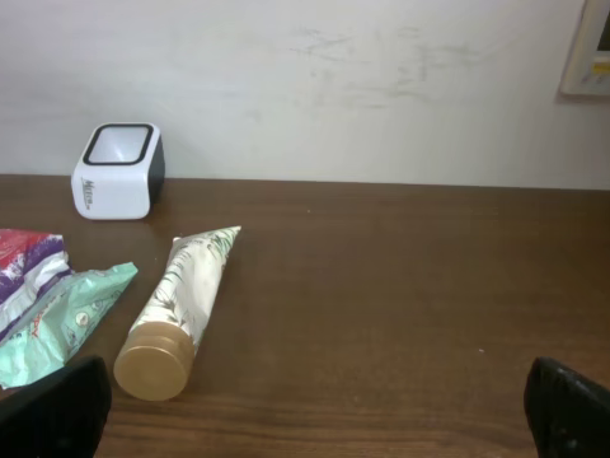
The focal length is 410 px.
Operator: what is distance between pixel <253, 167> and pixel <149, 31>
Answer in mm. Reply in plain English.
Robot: Somewhere around 225 mm.
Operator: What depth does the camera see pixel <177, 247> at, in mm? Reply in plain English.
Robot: Its depth is about 395 mm.
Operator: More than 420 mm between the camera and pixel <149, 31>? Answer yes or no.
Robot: Yes.
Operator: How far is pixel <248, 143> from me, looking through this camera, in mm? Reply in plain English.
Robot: I'd estimate 607 mm.
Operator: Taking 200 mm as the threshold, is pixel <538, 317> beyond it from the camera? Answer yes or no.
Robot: Yes.
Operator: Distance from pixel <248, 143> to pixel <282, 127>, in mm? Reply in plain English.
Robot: I'd say 56 mm.
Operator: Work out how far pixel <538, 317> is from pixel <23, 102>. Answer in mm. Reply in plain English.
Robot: Looks like 700 mm.
